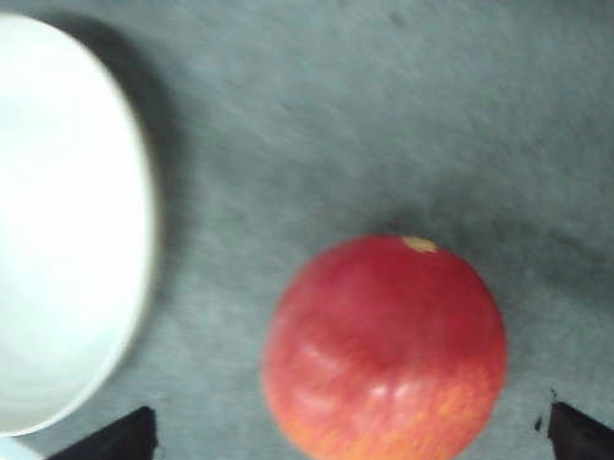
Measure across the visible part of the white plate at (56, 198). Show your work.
Real size ≈ 17.6 cm
Edge pixels: (54, 28), (54, 421)
Size in pixels = 421 - 28 = 393 px
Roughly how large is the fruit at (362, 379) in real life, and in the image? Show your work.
Real size ≈ 7.6 cm
Edge pixels: (297, 445), (472, 270)
Size in pixels = sqrt((472 - 297)^2 + (445 - 270)^2) = 247 px
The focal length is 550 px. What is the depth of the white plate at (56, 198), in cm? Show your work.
Depth = focal length * real size / size in pixels = 550 * 17.6 / 393 = 24.6 cm
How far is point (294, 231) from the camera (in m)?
0.23
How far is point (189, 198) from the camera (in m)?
0.25
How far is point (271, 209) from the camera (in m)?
0.24
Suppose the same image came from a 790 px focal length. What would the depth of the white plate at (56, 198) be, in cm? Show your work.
Depth = focal length * real size / size in pixels = 790 * 17.6 / 393 = 35.4 cm
